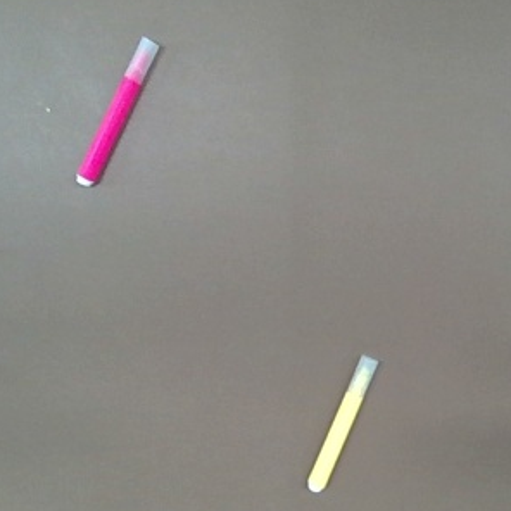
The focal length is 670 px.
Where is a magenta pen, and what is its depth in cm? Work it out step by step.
Location: (130, 85)
Edge pixels: (83, 185), (152, 42)
Size in the image = √((152 − 83)² + (185 − 42)²) = 159 px
Real size ≈ 13.3 cm
Distance = focal length × real size / size in the image = 670 × 13.3 / 159 = 56.0 cm
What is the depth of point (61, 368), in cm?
61.2
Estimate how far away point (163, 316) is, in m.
0.59
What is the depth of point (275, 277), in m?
0.58
